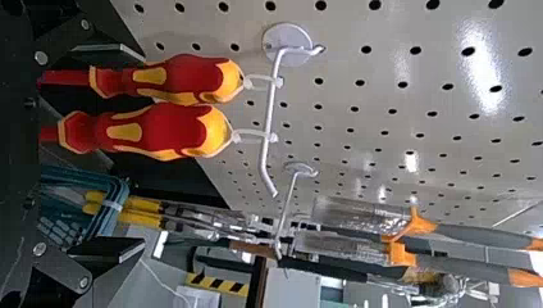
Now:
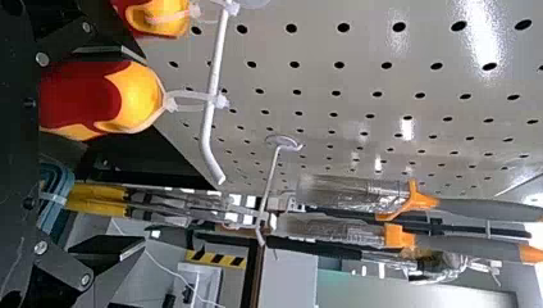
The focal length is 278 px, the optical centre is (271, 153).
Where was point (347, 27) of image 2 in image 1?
[363, 82]
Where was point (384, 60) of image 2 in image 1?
[391, 108]
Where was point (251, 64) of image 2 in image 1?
[283, 105]
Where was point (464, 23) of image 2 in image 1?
[451, 85]
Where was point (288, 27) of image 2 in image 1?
[316, 80]
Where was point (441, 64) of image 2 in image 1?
[436, 113]
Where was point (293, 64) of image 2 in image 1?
[317, 106]
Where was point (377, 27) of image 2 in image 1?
[386, 84]
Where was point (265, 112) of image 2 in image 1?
[289, 142]
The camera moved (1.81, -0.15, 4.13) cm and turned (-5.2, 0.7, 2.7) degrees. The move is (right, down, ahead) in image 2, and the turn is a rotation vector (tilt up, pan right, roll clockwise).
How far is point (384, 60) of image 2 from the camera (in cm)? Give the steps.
Same point in image 1: (391, 108)
Lens distortion: small
Without the rotation = (391, 108) rotated by (5.2, -0.7, -2.7) degrees = (386, 76)
Disparity in y = 76 − 60 = 16 px
Pixels from centre = 76 − 153 = -77 px
Depth = (focal length × move down − pixels from centre × move ahead) ÷ disparity = (278 × (-0.15) − (-77) × 4.13) ÷ 16 = (-41.7 − (-318.01)) ÷ 16 = 276.31 ÷ 16 = 17.3 cm
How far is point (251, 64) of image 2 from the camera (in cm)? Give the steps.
Same point in image 1: (283, 105)
Lens distortion: small
Without the rotation = (283, 105) rotated by (5.2, -0.7, -2.7) degrees = (277, 78)
Disparity in x = 277 − 251 = 26 px
Pixels from centre = 277 − 271 = 6 px
Depth = (focal length × move right − pixels from centre × move ahead) ÷ disparity = (278 × 1.81 − 6 × 4.13) ÷ 26 = (503.18 − 24.78) ÷ 26 = 478.4 ÷ 26 = 18.4 cm
